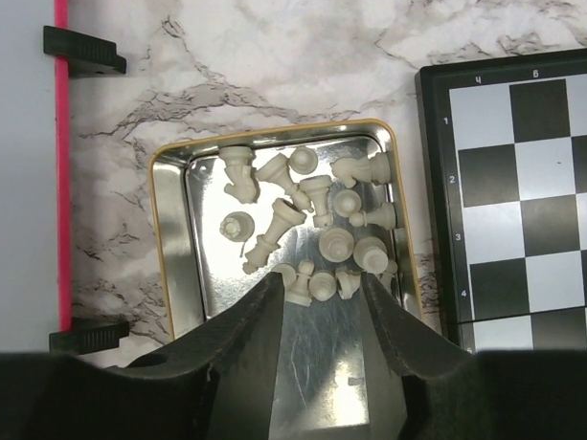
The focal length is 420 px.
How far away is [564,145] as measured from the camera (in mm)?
212

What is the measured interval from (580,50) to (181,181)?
233 millimetres

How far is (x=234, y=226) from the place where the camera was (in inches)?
8.77

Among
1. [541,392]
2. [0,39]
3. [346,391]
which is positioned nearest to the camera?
[541,392]

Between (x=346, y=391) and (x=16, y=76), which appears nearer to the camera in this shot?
(x=16, y=76)

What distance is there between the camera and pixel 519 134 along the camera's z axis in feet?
0.702

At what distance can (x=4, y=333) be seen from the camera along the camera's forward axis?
0.698ft

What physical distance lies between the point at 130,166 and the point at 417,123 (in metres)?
0.167

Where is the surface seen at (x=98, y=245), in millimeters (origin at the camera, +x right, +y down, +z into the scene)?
(-113, 15, 255)

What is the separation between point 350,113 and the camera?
0.783 feet

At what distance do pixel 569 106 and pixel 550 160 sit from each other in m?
0.031

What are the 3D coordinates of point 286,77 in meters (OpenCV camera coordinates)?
(-0.003, -0.082, 0.241)

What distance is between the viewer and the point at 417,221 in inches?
9.37

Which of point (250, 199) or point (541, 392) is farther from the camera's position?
point (250, 199)

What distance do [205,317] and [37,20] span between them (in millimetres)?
172

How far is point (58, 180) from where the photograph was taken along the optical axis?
0.741 feet

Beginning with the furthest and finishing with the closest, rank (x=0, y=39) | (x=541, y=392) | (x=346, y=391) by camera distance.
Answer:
1. (x=346, y=391)
2. (x=0, y=39)
3. (x=541, y=392)

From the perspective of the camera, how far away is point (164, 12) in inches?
9.69

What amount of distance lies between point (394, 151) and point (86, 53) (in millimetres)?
162

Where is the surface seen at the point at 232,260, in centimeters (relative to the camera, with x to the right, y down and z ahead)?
(-3.4, 2.4, 24.4)

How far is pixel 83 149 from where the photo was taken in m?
0.253

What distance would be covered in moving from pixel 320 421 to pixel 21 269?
179mm

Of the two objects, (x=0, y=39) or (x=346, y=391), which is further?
(x=346, y=391)
